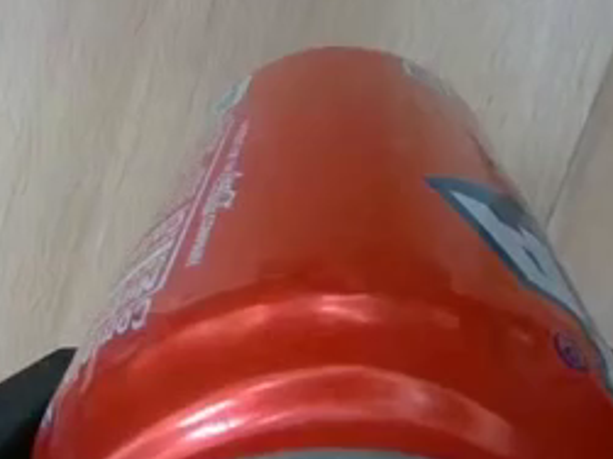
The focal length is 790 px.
est. distance the point at (496, 279) to the plank near (52, 93) ... 15 centimetres
the point at (465, 240) depth estimate ... 8 centimetres
depth at the point at (496, 279) ... 7 centimetres
distance from camera to the plank near (52, 93) ... 19 centimetres
range the point at (81, 386) to the point at (560, 113) ... 14 centimetres
the point at (560, 113) distance from viewpoint ... 18 centimetres
distance the point at (560, 382) to the point at (74, 384) ... 4 centimetres
the point at (74, 384) distance from lens ... 7 centimetres
